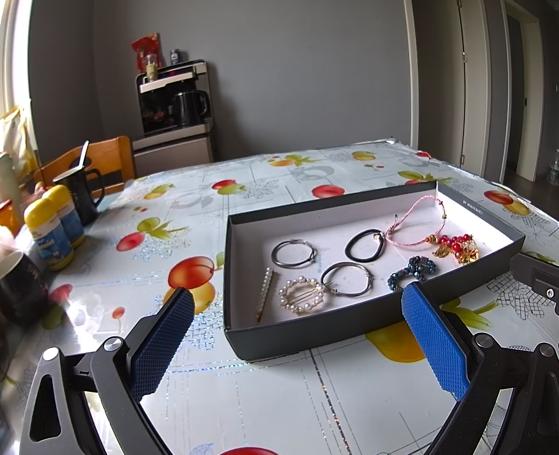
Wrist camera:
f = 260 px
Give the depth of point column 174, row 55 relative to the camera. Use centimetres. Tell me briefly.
Approximately 109.6 cm.
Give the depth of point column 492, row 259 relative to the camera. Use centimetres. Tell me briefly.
Approximately 17.6 cm.
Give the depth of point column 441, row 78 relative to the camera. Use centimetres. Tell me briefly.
Approximately 167.2 cm.
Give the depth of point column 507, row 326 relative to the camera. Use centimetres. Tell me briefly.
Approximately 14.7 cm.
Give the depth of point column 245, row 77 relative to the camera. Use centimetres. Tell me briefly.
Approximately 126.2 cm.
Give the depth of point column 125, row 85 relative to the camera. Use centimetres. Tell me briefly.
Approximately 114.3 cm.
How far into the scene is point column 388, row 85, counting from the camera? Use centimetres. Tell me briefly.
Close to 138.1 cm.
